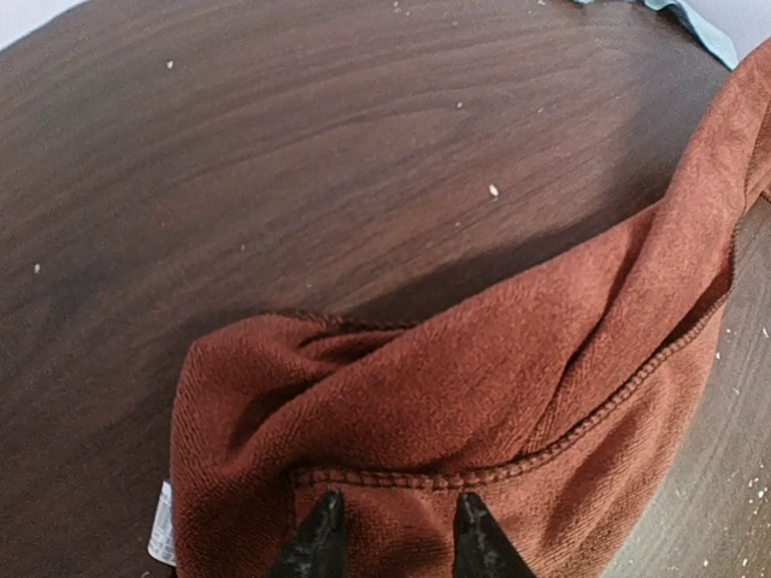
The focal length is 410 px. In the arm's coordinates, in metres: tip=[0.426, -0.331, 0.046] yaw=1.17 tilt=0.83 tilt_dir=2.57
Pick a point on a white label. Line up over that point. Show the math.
White label: pixel (162, 538)
Going straight down, the gripper lands at: (389, 504)
Offset right in the picture ≈ -0.073 m
Offset up in the picture ≈ -0.020 m
Picture right, in the arm's axes = (cos(yaw), sin(yaw)) = (cos(1.17), sin(1.17)) = (0.390, 0.921)
Picture up, in the arm's axes = (-sin(yaw), cos(yaw)) = (-0.921, 0.390)
Move = offset right · picture right + offset up · picture up = -0.073 · (0.390, 0.921) + (-0.020) · (-0.921, 0.390) = (-0.010, -0.075) m
Goal = tip + move = (0.426, -0.331) + (-0.010, -0.075) = (0.416, -0.406) m
Distance to move = √((-0.010)² + (-0.075)²) = 0.076 m
Lined up before the move (within 0.02 m)? 0.076 ≥ 0.02, so no
